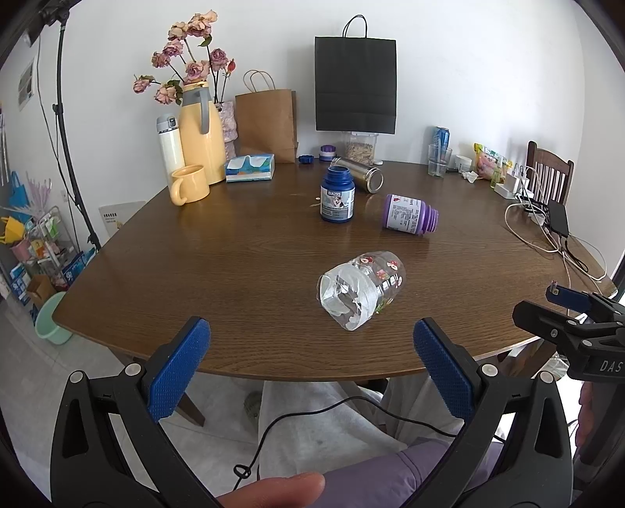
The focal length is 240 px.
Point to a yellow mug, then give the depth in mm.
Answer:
(189, 183), 518 mm

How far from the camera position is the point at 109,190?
2.965ft

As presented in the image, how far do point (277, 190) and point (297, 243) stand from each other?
0.788 feet

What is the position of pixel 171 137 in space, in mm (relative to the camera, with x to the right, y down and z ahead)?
(-363, -289, 502)

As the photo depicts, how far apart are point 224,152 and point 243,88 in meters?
0.279

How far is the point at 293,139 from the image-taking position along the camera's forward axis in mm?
759

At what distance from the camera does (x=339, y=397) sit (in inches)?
13.04

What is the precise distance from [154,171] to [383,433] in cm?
117.8

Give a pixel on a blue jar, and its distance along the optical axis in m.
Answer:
(336, 199), 0.422 m

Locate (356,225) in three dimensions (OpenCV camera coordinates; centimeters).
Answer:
(8.7, -4.3, 44.6)

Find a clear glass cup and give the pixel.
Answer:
(361, 291)

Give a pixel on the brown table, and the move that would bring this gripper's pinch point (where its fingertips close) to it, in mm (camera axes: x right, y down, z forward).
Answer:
(234,250), offset (-126, -32, 255)

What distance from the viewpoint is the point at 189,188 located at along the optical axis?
52.3 centimetres

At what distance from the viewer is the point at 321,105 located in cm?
64.1

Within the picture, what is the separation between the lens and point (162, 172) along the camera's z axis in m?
0.873

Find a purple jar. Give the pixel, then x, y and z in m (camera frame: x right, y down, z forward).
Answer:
[408, 214], at (0.169, -0.059, 0.387)

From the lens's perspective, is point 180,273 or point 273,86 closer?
point 180,273

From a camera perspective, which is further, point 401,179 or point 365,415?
point 401,179

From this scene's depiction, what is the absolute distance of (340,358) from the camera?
0.763ft

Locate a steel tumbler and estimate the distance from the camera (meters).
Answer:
[359, 174], 0.557 meters

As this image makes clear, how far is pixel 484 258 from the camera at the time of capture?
1.184 ft

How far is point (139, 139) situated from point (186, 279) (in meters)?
0.892

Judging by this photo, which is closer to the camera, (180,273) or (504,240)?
(180,273)
